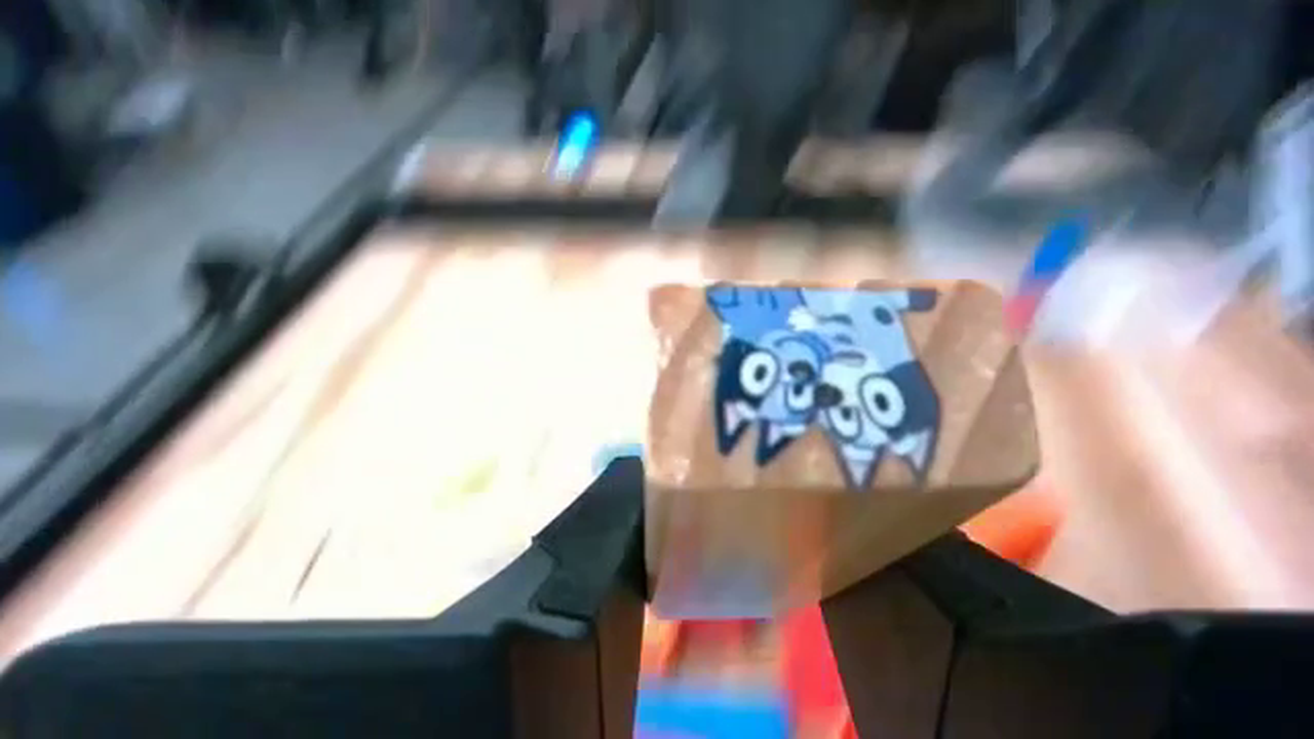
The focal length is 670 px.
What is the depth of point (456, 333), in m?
0.498
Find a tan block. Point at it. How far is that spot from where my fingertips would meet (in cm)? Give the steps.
Where the fingertips would meet: at (724, 491), depth ≈ 11.0 cm
Tan block: at (842, 419), depth ≈ 4.7 cm
Ahead = object depth - fingertip depth = 4.7 - 11.0 = -6.3 cm
Right of the fingertips ≈ 0.3 cm
Down from the fingertips ≈ -1.6 cm
Total distance = sqrt(ahead^2 + right^2 + down^2) = sqrt((-6.3)^2 + 0.3^2 + (-1.6)^2) = 6.5 cm
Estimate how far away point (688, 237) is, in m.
0.588
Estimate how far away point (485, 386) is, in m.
0.444
